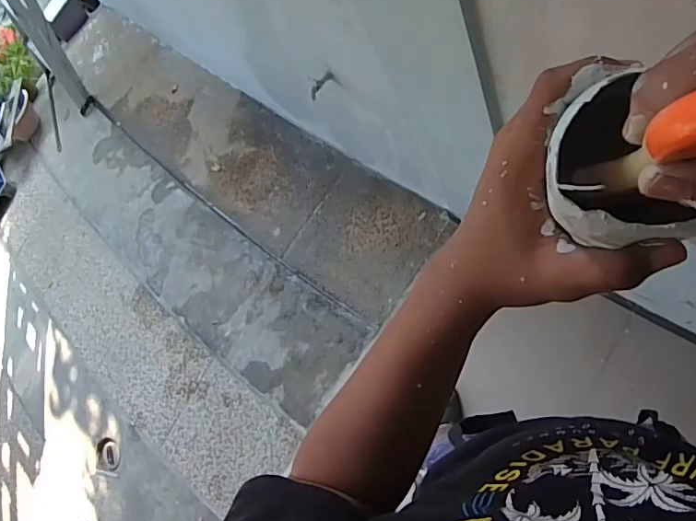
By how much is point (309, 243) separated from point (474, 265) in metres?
1.519

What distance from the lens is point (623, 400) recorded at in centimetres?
120.5

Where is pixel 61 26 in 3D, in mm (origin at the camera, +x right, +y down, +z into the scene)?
(-1769, -1205, 2817)

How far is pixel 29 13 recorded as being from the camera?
207.4 centimetres

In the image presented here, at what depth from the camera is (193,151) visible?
2.123 metres

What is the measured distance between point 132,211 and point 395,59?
59.48 inches

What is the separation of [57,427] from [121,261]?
2.315 feet

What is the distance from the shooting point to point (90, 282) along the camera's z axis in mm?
2087

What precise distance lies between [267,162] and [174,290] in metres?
0.561

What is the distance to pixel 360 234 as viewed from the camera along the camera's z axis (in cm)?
174.4

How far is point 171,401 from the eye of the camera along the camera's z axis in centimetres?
178.4

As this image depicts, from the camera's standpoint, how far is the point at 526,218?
270 mm

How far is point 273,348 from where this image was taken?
171.5 cm

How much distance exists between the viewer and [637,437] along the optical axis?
0.381m

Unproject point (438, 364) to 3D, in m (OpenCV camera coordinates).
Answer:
(0.055, 0.066, 0.355)

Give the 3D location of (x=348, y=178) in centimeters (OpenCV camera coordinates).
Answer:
(0.1, -26.4, 184.5)
